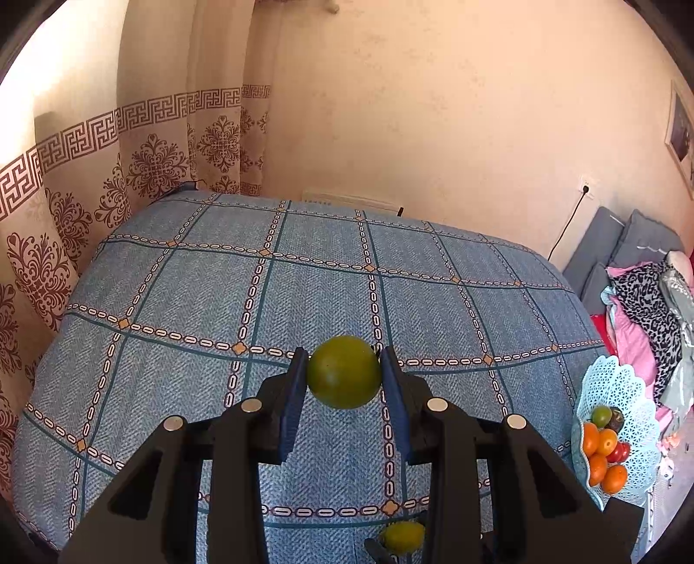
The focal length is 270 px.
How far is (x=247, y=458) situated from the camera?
0.057m

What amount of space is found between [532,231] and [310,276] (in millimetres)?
1301

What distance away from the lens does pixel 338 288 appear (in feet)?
0.963

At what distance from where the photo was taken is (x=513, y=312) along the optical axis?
1.049ft

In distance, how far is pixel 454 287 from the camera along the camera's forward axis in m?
0.338

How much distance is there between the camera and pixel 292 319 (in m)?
0.249

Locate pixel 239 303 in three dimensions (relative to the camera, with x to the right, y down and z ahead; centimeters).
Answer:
(-10.3, 1.6, 24.8)

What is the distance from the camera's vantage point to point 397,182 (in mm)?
1007

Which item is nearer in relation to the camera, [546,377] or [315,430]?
[315,430]

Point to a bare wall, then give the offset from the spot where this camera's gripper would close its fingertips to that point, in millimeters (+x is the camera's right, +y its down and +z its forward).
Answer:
(433,108), offset (333, -697, 658)

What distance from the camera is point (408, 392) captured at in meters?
0.089

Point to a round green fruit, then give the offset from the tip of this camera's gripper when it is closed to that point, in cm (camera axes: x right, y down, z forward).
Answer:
[344,372], offset (0.0, 0.1, -2.2)

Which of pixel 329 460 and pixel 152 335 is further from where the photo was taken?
pixel 152 335

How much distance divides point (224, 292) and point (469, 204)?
1101mm

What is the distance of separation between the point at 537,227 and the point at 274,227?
1310 mm

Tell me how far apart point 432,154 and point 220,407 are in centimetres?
105.7

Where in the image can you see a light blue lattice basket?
(624, 386)

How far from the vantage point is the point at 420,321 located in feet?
0.919

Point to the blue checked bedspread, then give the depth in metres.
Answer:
(303, 296), 0.273 metres

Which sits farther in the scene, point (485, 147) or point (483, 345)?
point (485, 147)

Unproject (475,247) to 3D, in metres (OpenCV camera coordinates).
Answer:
(0.236, -0.072, 0.437)
